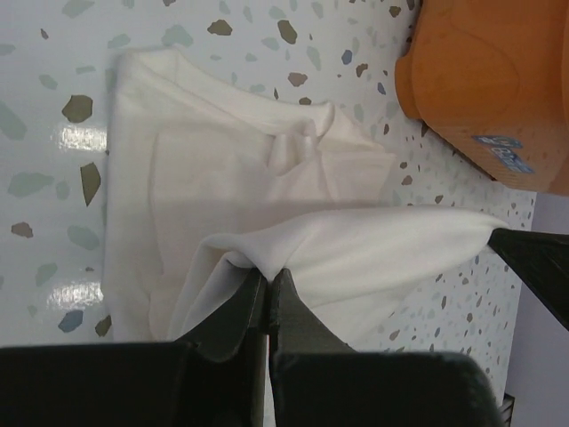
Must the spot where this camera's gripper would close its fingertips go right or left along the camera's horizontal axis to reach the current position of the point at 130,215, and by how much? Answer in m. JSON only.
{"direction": "left", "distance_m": 0.101}

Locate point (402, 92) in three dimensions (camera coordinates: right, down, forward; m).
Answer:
(0.121, -0.134, 0.373)

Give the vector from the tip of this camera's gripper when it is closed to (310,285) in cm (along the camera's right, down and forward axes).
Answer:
(1.8, 0.8, 1.6)

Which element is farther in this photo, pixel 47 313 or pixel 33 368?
pixel 47 313

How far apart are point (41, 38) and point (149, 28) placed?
0.063 metres

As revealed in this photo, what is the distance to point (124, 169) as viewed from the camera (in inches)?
9.03

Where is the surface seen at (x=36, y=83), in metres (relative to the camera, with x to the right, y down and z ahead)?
(-0.145, -0.076, 0.196)

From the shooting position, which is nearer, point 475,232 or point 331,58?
point 475,232

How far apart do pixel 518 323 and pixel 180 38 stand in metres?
0.797

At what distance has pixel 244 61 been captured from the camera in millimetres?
269

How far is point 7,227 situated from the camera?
197 mm

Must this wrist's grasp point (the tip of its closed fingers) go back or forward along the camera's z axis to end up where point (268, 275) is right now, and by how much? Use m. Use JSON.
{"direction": "back", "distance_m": 0.020}

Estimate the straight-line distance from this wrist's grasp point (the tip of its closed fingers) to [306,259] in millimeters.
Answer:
19

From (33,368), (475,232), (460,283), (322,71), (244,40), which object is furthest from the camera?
(460,283)

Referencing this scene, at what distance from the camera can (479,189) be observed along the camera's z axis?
1.719ft

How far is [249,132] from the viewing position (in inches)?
10.97

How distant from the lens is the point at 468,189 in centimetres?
50.4

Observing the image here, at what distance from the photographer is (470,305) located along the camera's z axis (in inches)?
22.06

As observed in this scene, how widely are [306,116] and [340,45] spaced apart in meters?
0.081

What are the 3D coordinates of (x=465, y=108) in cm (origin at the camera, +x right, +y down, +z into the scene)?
(16.5, -10.1, 32.5)

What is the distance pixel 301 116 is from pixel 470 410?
0.294 meters

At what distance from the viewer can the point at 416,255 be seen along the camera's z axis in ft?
0.673

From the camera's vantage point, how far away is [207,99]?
0.256 meters

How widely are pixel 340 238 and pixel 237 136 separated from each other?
0.142 m

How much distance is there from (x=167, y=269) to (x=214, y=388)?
21.8 cm

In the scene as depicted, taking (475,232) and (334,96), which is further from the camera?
(334,96)

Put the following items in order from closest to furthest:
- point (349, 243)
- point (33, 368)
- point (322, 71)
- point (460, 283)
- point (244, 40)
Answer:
point (33, 368) → point (349, 243) → point (244, 40) → point (322, 71) → point (460, 283)
